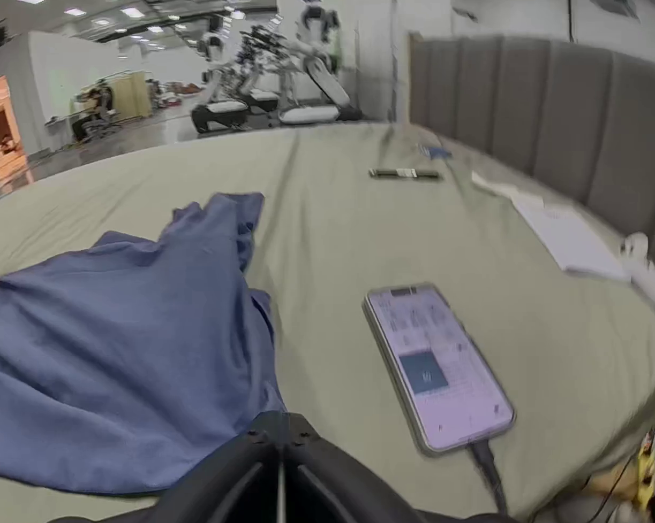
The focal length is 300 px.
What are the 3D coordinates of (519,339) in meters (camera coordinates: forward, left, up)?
(0.241, -0.178, -0.065)

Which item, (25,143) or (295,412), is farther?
(25,143)

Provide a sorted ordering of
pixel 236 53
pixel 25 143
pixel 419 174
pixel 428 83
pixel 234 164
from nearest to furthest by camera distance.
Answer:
pixel 419 174 → pixel 234 164 → pixel 428 83 → pixel 236 53 → pixel 25 143

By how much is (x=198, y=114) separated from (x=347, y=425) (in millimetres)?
4008

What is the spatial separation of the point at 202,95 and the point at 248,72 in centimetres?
137.8

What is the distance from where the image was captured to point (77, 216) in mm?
453

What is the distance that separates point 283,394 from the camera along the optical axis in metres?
0.195

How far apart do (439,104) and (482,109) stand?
8.16 inches

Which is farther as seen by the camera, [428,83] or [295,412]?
[428,83]

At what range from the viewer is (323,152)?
27.80 inches

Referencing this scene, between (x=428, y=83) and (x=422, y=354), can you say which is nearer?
(x=422, y=354)

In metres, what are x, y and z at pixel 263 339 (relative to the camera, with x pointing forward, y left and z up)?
(0.215, 0.047, -0.058)

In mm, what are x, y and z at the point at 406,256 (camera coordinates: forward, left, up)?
(339, -89, 6)

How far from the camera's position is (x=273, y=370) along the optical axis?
20.0 cm

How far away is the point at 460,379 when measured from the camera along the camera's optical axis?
196mm

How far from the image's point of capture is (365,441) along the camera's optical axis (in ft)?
0.552

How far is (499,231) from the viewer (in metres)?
0.402

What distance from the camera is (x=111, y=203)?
49.3 centimetres

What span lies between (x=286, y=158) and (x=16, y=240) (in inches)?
24.51

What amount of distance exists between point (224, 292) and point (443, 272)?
0.225 meters

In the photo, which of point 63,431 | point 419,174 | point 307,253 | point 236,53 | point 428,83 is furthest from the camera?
point 236,53

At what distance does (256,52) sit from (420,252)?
164.45 inches

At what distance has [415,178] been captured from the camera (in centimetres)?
55.7
